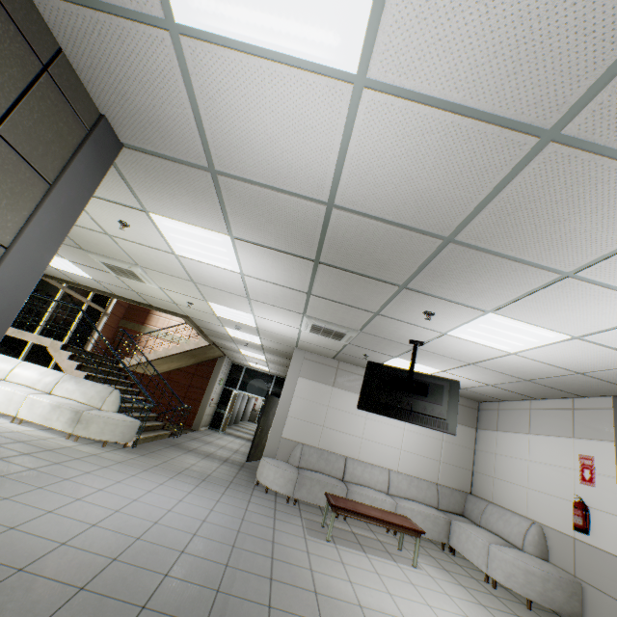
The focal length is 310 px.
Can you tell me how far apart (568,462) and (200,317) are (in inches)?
318

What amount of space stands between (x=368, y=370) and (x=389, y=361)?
153 centimetres

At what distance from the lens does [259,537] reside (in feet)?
14.0

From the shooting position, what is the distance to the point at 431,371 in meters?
6.55

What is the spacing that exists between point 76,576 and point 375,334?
4438 mm

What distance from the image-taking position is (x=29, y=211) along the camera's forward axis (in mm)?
1961

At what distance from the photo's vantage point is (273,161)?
2.24m

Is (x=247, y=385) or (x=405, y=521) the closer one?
(x=405, y=521)

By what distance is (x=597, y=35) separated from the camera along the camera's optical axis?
118cm

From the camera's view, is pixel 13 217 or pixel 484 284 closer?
pixel 13 217

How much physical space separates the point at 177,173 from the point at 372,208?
1.70m

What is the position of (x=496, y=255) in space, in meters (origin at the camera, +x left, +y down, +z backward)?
(-1.54, -0.43, -2.53)

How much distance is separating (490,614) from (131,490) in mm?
5196

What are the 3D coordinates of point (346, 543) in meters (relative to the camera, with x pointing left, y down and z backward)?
(-0.62, 3.84, -5.05)

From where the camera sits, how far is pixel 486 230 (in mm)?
2295

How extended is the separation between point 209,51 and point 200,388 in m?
13.3

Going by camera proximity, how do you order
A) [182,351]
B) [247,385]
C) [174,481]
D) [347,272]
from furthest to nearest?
[247,385] > [182,351] > [174,481] > [347,272]

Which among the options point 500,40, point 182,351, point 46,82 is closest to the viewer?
point 500,40

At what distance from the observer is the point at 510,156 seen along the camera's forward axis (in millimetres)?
1718

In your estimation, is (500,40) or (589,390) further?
(589,390)

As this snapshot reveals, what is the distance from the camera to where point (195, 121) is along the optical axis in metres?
2.10

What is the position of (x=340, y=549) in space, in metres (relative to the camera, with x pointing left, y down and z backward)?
(-0.49, 3.69, -4.73)

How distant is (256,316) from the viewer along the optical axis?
633 centimetres
